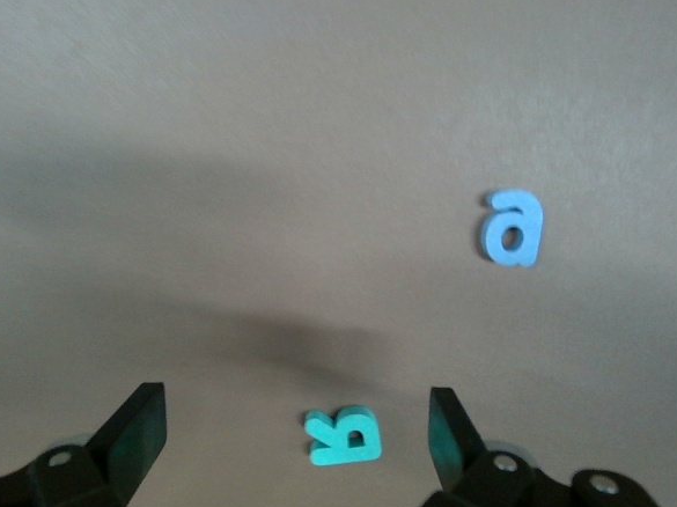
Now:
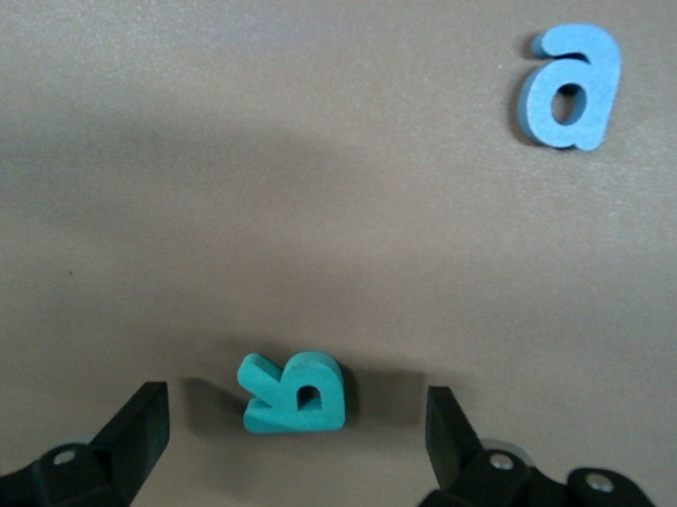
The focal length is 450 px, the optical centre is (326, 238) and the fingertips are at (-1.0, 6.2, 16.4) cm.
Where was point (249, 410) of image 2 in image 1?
[314, 450]
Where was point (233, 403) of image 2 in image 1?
[301, 446]
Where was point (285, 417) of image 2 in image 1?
[340, 453]
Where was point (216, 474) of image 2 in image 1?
[291, 497]
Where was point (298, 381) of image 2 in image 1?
[347, 428]
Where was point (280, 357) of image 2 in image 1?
[333, 411]
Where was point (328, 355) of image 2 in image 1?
[366, 408]
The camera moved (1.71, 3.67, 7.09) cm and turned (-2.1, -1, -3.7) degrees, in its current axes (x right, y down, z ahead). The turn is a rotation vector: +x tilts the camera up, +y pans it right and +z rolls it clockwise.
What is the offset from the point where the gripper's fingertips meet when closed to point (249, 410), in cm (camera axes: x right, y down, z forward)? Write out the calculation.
Same point in image 1: (314, 450)
Lens distortion: small
Corrected for the turn = (314, 450) rotated by (2.1, 1, 3.7) degrees = (309, 429)
Parallax in x = 309 − 249 = 60 px
Pixels from centre = 309 − 326 = -17 px
Depth = (focal length × move right − pixels from centre × move ahead) ÷ parallax = (450 × 1.71 − (-17) × 7.09) ÷ 60 = (769.5 − (-120.53)) ÷ 60 = 890.03 ÷ 60 = 14.8 cm
Right of the camera = (x − centre x) × depth ÷ focal length = (249 − 326) × 14.8 ÷ 450 = -2.5 cm
Down from the camera = (y − centre y) × depth ÷ focal length = (410 − 238) × 14.8 ÷ 450 = 5.7 cm
From the fingertips = (right, down, depth) − fingertips = (-2.5, 5.7, 14.8) − (-1.0, 6.2, 16.4) = (-1.5, -0.5, -1.6) cm
Is that point where the fingertips would close? yes
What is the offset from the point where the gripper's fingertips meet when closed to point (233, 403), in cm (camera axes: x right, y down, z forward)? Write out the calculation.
Same point in image 1: (301, 446)
Lens distortion: small
Corrected for the turn = (301, 446) rotated by (2.1, 1, 3.7) degrees = (297, 424)
Parallax in x = 297 − 233 = 64 px
Pixels from centre = 297 − 326 = -29 px
Depth = (focal length × move right − pixels from centre × move ahead) ÷ parallax = (450 × 1.71 − (-29) × 7.09) ÷ 64 = (769.5 − (-205.61)) ÷ 64 = 975.11 ÷ 64 = 15.2 cm
Right of the camera = (x − centre x) × depth ÷ focal length = (233 − 326) × 15.2 ÷ 450 = -3.1 cm
Down from the camera = (y − centre y) × depth ÷ focal length = (403 − 238) × 15.2 ÷ 450 = 5.6 cm
From the fingertips = (right, down, depth) − fingertips = (-3.1, 5.6, 15.2) − (-1.0, 6.2, 16.4) = (-2.1, -0.6, -1.2) cm
Is that point where the fingertips would close? maybe
